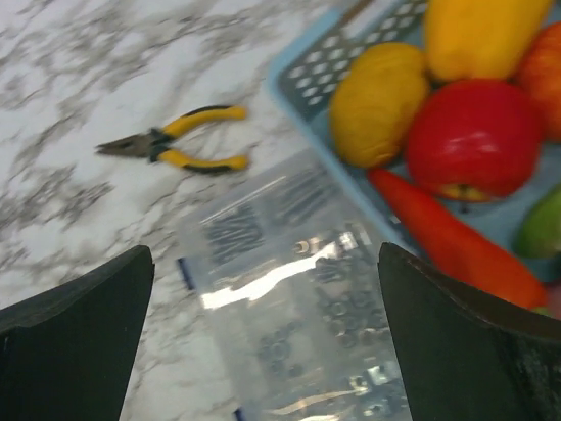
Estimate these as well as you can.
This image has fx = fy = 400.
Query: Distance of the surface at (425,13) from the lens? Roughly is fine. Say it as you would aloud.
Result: twenty-seven centimetres
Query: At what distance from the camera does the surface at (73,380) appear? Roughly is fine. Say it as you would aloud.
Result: nine centimetres
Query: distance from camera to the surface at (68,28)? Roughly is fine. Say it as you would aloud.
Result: forty-three centimetres
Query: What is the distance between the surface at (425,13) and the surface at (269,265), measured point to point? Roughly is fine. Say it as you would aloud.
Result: twenty-one centimetres
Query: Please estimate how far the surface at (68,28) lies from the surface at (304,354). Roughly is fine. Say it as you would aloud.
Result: forty-two centimetres
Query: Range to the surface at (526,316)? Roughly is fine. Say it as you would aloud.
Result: eight centimetres
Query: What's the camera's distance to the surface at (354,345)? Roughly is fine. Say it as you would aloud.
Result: thirty centimetres
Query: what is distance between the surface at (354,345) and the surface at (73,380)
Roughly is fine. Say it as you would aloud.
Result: twenty-four centimetres
